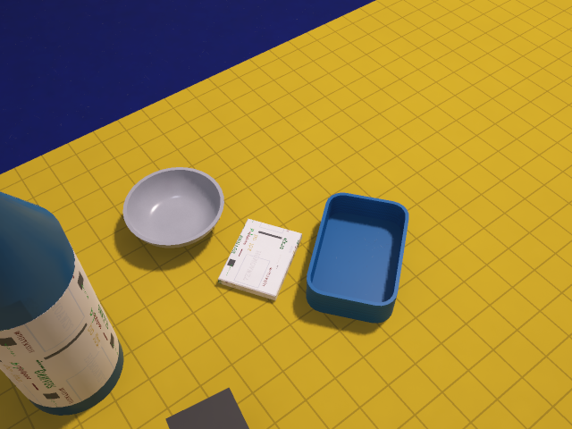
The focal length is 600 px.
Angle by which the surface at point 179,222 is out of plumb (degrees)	90 degrees
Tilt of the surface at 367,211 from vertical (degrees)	0 degrees
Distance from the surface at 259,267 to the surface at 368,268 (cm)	8.5 centimetres
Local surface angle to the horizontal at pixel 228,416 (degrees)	0 degrees
